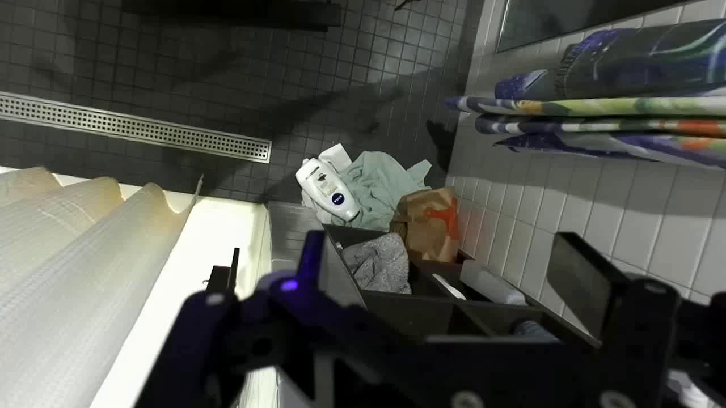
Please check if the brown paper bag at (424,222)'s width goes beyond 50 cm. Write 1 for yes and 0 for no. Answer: 0
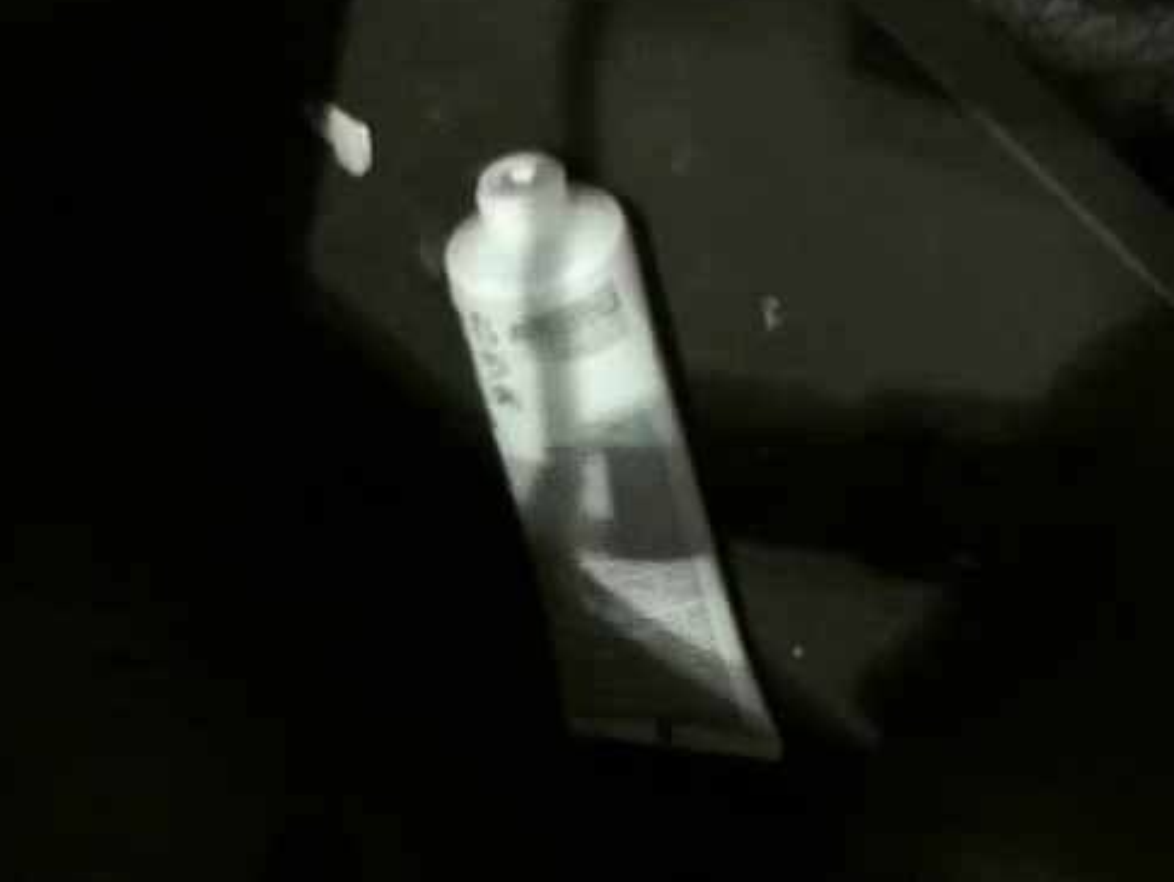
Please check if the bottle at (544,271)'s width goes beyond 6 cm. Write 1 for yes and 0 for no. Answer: 0
